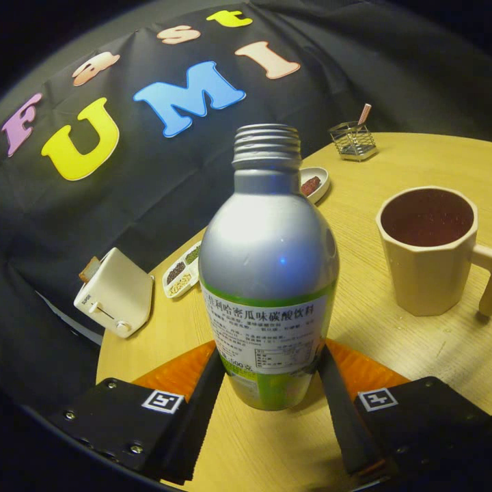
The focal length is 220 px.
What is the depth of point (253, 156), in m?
0.078
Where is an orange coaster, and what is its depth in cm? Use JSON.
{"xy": [176, 372], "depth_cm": 9.5}
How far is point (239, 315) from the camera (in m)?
0.084
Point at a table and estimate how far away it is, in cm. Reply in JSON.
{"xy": [443, 355], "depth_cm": 14.0}
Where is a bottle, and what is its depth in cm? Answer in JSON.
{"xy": [268, 274], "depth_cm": 7.6}
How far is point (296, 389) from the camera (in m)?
0.116
